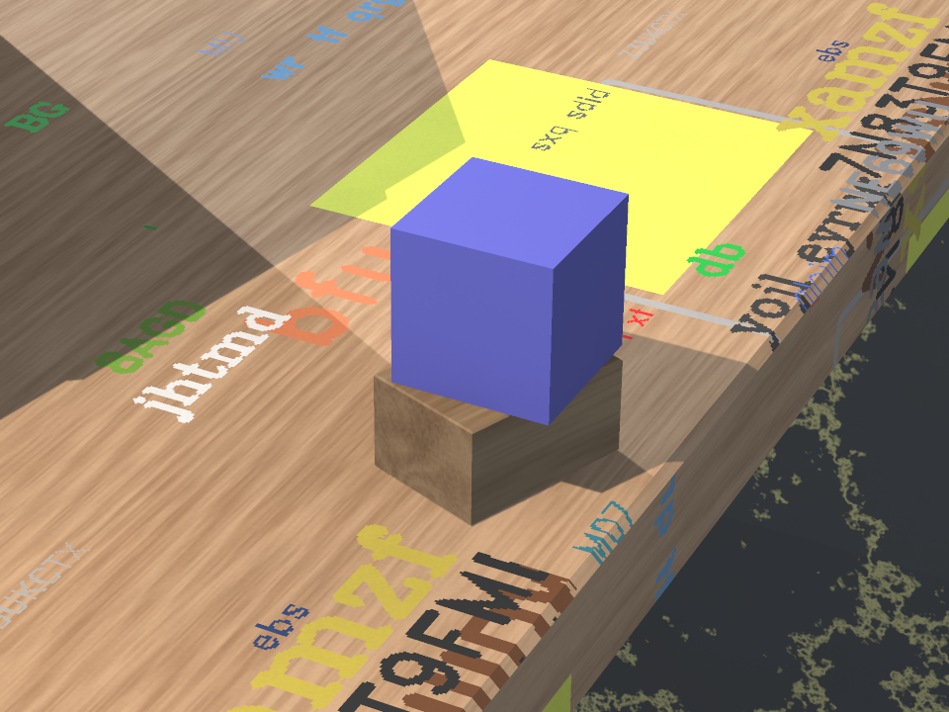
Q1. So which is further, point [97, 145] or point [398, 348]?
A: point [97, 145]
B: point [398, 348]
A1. A

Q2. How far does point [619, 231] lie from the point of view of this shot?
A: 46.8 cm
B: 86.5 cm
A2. A

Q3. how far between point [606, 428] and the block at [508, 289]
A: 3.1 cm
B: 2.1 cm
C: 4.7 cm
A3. C

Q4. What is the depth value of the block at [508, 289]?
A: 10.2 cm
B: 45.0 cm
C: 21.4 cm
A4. B

